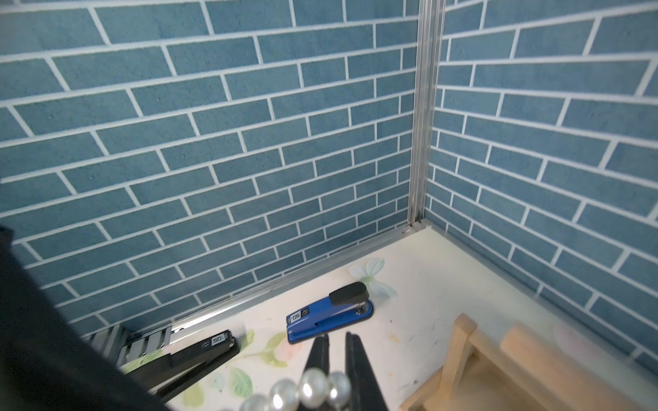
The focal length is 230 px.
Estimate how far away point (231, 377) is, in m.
0.36
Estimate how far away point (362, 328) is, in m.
0.40
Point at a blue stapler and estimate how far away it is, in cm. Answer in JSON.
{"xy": [343, 309], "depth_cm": 39.7}
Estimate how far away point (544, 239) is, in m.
0.39
